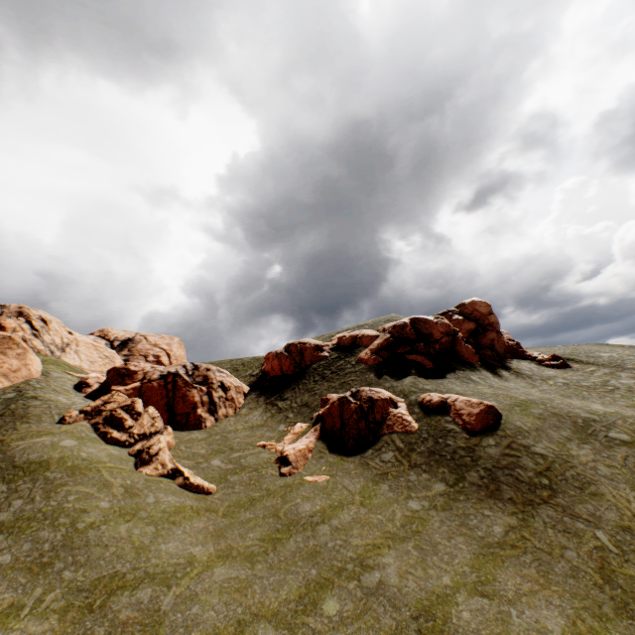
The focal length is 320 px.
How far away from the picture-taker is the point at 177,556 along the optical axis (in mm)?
12703

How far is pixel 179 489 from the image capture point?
16938 millimetres

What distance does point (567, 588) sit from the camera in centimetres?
1121

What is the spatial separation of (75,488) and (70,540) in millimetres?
2856

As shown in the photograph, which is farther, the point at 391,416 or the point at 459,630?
the point at 391,416

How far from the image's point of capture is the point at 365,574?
12.2 metres

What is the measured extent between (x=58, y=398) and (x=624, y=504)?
34750mm

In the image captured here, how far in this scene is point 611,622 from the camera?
1009 cm

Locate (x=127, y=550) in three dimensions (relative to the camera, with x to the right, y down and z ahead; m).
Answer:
(-7.48, 9.15, 12.49)

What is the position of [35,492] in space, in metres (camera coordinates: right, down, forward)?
(-12.36, 7.67, 13.90)

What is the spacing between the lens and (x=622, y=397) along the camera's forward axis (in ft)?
88.3

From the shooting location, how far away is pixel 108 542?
12.6 m

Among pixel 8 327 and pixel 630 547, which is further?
pixel 8 327

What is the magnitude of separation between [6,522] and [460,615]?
17.1 m

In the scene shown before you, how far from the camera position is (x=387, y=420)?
22.4 meters

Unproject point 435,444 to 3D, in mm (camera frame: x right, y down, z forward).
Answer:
(7233, 7782, 19531)

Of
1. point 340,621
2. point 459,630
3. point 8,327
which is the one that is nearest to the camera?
point 459,630

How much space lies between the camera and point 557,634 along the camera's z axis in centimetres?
977

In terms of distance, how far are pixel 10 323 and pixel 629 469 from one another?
6341 centimetres

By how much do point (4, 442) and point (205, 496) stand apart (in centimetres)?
1082

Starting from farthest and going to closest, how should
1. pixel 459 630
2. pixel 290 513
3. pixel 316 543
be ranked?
pixel 290 513 → pixel 316 543 → pixel 459 630

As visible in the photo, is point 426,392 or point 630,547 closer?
point 630,547

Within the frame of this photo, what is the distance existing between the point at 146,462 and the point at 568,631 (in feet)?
63.6
